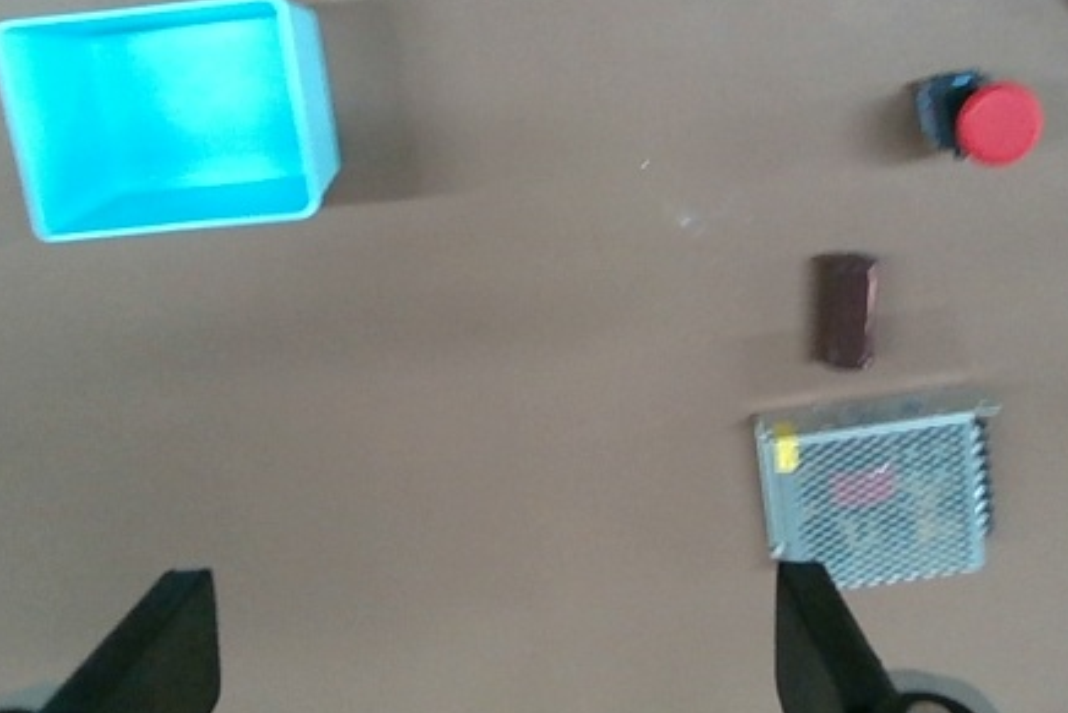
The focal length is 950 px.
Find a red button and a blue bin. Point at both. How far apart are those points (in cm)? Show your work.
Red button: pixel (998, 121), depth ≈ 44.1 cm
Blue bin: pixel (157, 118), depth ≈ 52.2 cm
Offset across the image ≈ 42.7 cm
Depth offset = 52.2 - 44.1 = 8.1 cm
Total distance = sqrt(offset across the image^2 + depth offset^2) = sqrt(42.7^2 + 8.1^2) = 43.5 cm
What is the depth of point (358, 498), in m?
0.577
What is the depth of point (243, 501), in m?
0.580
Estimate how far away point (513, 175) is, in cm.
52.5
